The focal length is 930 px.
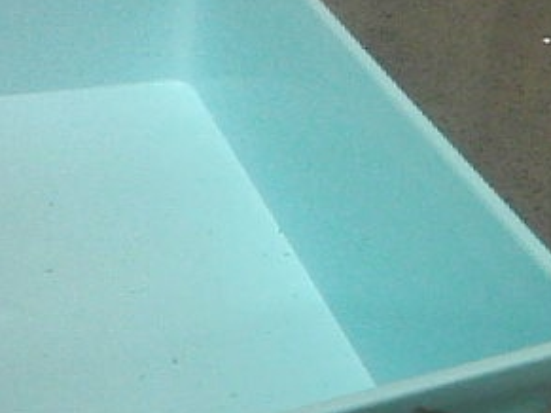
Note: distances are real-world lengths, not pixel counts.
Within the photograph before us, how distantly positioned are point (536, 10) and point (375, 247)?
0.378 metres

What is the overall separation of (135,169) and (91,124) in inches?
1.48

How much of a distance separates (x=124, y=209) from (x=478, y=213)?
183 millimetres

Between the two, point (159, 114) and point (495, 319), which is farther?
point (159, 114)

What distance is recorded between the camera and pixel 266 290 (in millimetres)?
351

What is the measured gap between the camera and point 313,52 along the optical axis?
1.072 ft

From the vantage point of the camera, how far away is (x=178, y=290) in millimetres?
348

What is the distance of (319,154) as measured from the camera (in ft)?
1.090

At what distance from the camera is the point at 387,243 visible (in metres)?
0.291

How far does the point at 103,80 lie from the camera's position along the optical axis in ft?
1.472

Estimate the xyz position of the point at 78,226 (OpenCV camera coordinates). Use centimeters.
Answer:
(-7.5, 0.8, 37.5)

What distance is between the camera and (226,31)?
1.330ft

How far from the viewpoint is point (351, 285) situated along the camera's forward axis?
1.055 ft

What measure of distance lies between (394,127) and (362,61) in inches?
1.11

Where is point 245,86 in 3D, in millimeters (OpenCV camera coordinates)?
(-12, -49, 393)

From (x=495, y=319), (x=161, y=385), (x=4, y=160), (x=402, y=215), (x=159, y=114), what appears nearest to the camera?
(x=495, y=319)

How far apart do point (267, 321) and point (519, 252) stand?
13.3cm

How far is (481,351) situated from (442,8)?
15.71 inches

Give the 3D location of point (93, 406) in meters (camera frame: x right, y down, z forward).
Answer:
(-0.057, 0.063, 0.303)

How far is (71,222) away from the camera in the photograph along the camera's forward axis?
1.236 feet

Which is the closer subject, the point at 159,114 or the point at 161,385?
the point at 161,385

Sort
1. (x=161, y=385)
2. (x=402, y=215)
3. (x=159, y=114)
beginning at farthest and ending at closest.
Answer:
(x=159, y=114) → (x=161, y=385) → (x=402, y=215)
